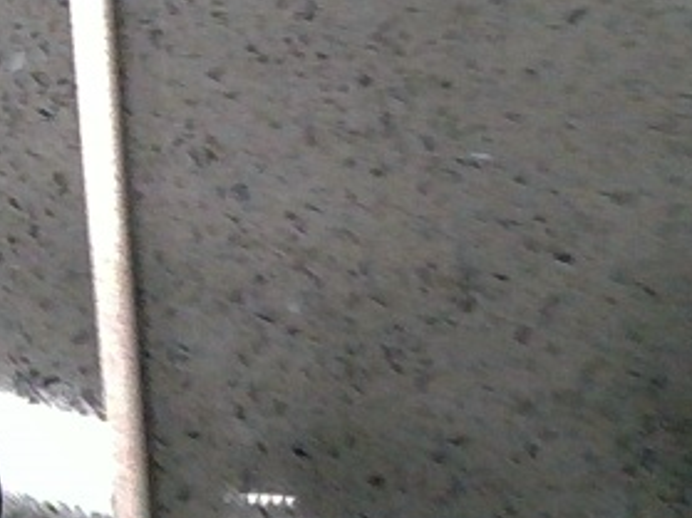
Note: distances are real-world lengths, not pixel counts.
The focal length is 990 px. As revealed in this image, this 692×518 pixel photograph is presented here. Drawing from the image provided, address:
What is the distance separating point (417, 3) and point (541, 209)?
41 mm

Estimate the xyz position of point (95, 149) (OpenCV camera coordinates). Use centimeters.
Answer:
(-4.3, -1.9, 16.9)

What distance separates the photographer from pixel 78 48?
0.169 metres

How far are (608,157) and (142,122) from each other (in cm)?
8.0

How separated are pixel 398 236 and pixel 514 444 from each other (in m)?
0.041

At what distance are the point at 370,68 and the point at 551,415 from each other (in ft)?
0.219

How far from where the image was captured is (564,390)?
169 millimetres

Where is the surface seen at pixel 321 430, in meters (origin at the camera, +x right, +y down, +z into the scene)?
(-0.004, 0.029, 0.170)

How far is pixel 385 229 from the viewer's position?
0.556 feet

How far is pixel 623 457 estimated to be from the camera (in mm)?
169

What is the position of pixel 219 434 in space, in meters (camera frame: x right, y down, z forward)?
(-0.022, 0.030, 0.170)

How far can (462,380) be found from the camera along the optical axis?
0.170 m

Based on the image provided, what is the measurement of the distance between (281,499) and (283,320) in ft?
0.101

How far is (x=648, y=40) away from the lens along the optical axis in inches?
6.63

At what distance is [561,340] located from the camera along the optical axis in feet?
0.555

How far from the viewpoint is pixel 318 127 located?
0.170 metres

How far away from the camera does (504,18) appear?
0.169 meters

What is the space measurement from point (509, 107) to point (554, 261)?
27mm
